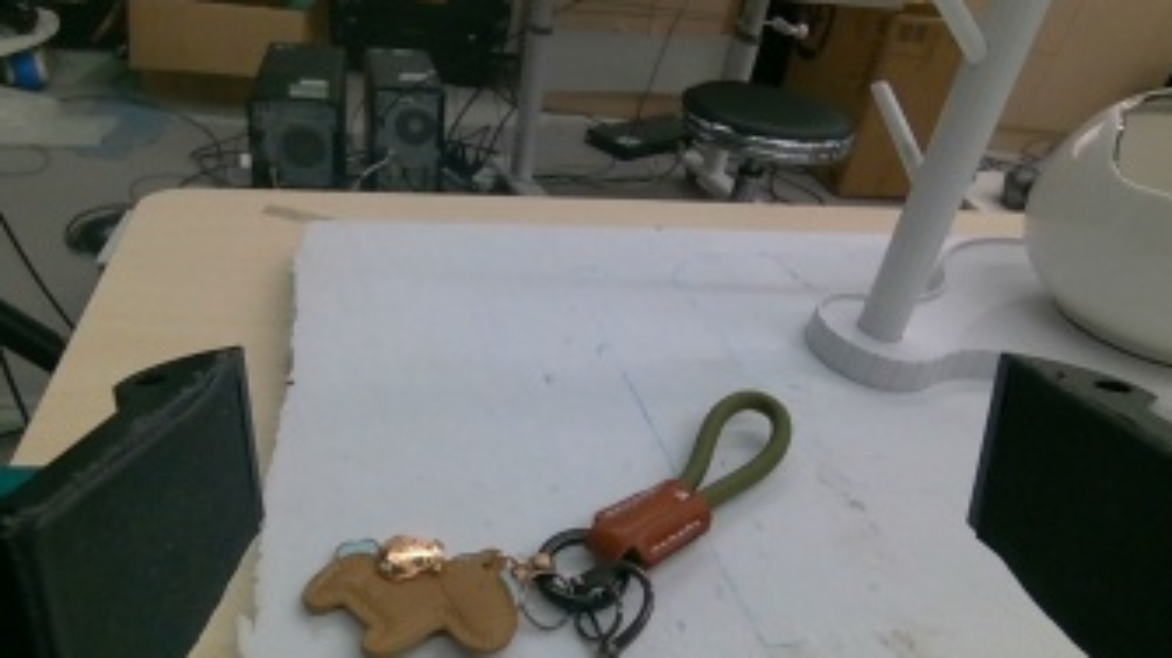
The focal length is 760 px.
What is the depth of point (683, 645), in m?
0.210
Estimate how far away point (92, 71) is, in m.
2.481
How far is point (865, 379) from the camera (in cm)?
32.9
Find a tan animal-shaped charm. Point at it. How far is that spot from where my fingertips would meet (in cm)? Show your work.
Where the fingertips would meet: pixel (603, 389), depth ≈ 11.4 cm
Tan animal-shaped charm: pixel (453, 600), depth ≈ 20.5 cm
Ahead = object depth − fingertip depth = 20.5 − 11.4 = 9.1 cm
Right of the fingertips ≈ -3.3 cm
Down from the fingertips ≈ 6.3 cm
Distance = √(ahead² + right² + down²) = √(9.1² + (-3.3)² + 6.3²) = 11.5 cm
